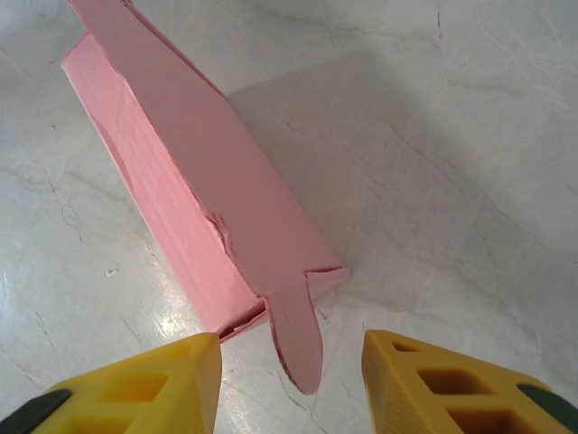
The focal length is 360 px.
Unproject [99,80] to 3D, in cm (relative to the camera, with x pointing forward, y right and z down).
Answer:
(15.5, -8.1, -6.1)

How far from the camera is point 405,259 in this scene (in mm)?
210

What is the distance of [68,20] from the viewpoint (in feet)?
1.01

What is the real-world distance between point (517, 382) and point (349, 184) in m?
0.17

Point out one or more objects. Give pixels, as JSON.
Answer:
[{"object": "paper box", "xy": [200, 181]}]

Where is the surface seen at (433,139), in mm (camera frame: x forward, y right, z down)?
(216, 91, -48)

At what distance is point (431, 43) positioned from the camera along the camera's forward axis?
0.737 ft

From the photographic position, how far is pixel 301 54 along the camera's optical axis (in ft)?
0.81

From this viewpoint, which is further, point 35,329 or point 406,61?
point 35,329

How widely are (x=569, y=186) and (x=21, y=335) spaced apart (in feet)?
1.26

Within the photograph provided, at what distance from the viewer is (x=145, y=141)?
0.14 m

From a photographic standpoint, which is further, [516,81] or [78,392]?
[516,81]

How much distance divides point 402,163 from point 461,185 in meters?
0.04

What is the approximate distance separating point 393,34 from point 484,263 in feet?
0.51

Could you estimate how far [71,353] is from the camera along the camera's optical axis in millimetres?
258

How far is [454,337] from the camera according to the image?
0.20 m

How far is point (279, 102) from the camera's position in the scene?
0.24 m

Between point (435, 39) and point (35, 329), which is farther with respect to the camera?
point (35, 329)
